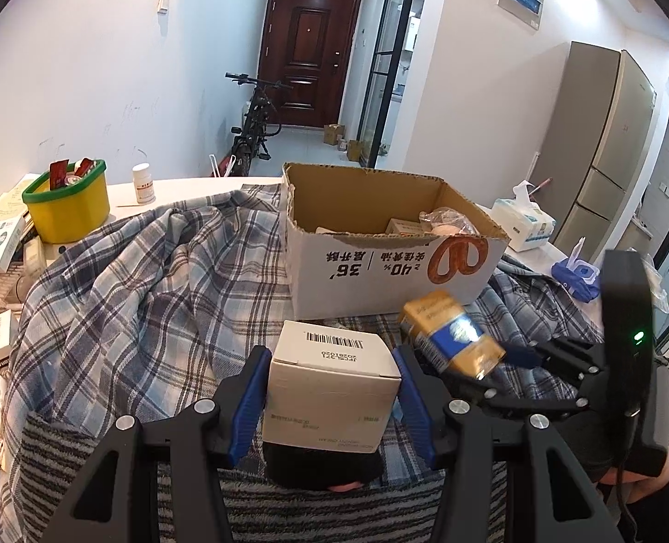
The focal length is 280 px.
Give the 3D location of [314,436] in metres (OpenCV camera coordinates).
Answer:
(-0.008, 0.067, 0.102)

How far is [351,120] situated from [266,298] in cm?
340.5

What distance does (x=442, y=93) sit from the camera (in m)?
1.209

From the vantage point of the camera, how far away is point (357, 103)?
289.3 centimetres

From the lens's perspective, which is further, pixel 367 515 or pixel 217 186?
pixel 217 186

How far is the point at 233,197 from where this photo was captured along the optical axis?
1.126 feet

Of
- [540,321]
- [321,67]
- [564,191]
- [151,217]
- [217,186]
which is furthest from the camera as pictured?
[321,67]

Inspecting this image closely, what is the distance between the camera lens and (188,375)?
188 mm

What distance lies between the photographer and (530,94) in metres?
1.160

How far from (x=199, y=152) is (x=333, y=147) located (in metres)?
1.854

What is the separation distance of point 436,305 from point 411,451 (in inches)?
4.60

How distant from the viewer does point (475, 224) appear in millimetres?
292

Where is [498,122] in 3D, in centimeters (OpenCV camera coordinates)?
(97.5, -88.8, 130.7)

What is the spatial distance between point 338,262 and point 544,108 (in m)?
1.973

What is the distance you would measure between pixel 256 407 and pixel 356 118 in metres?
3.383

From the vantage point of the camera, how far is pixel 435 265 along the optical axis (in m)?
0.241

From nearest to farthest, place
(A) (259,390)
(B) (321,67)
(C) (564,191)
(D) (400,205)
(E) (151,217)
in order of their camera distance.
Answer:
(A) (259,390)
(E) (151,217)
(D) (400,205)
(C) (564,191)
(B) (321,67)

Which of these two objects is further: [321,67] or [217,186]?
[321,67]

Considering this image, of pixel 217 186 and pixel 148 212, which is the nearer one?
pixel 148 212

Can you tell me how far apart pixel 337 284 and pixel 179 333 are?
0.450 ft

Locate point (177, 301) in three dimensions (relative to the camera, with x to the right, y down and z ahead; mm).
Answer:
(-136, 26, 218)

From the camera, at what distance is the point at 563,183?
124.5 cm

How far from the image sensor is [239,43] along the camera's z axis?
186.6 cm
